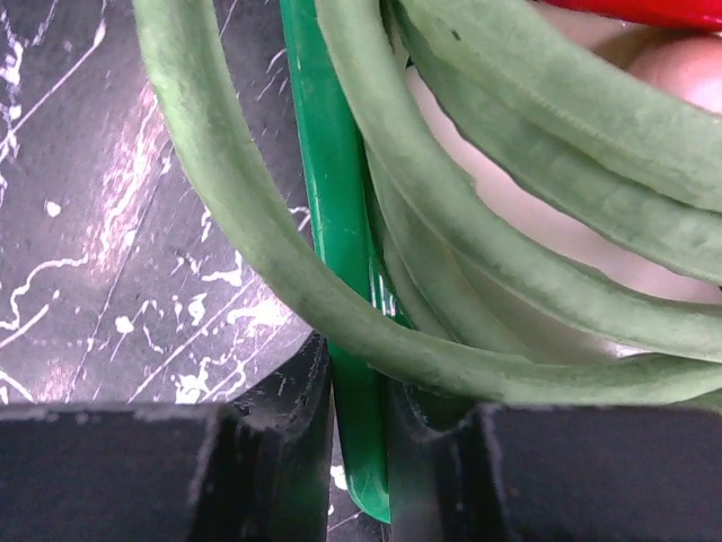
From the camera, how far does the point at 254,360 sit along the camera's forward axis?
180 mm

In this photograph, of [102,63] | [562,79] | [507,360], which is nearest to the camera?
[562,79]

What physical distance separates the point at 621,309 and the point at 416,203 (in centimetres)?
4.3

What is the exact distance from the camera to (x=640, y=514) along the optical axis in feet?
0.098

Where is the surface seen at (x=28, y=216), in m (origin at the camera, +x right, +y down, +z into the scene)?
(-0.120, -0.021, 0.155)

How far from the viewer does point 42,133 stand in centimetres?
14.5

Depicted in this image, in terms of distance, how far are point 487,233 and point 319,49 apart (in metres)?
0.056

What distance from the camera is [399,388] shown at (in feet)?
0.297

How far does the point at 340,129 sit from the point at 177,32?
0.142ft

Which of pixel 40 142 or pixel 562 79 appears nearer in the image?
pixel 562 79

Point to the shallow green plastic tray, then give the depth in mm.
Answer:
(325, 169), 106 mm

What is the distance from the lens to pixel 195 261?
0.537 feet

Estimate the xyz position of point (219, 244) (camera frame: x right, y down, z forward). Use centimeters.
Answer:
(-5.3, -1.1, 16.2)

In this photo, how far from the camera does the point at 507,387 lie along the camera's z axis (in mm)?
89

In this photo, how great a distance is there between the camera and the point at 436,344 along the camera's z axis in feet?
0.294

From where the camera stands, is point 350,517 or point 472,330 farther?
point 350,517

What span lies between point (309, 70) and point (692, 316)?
9.4cm

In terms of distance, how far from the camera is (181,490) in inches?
1.21
